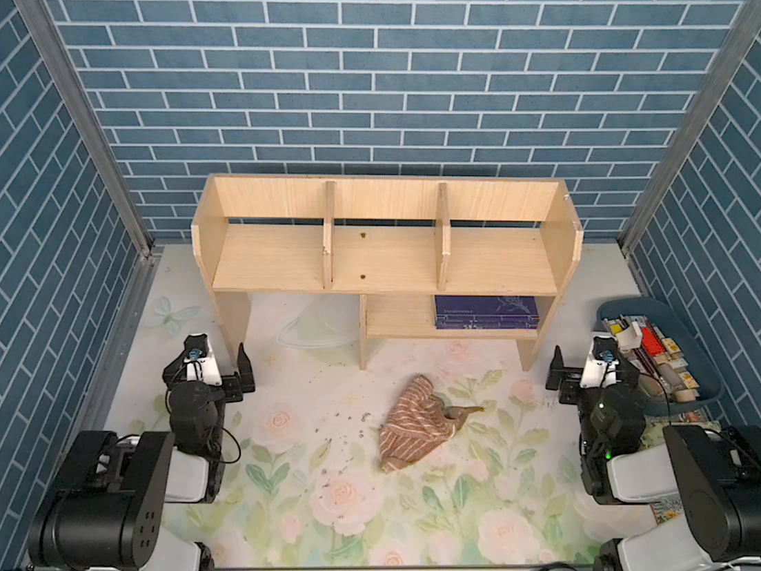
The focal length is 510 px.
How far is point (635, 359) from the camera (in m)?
1.003
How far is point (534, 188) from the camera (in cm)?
82.6
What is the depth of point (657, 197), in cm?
115.4
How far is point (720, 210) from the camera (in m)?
0.953
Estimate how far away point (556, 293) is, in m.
0.825
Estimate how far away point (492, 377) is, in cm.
100.2
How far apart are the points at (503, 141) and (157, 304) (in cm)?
82.2
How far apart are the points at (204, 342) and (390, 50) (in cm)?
60.1
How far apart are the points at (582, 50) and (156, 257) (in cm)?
101.0
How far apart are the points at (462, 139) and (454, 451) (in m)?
0.616
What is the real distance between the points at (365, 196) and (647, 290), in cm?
77.8
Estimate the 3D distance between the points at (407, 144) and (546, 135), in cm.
28.7
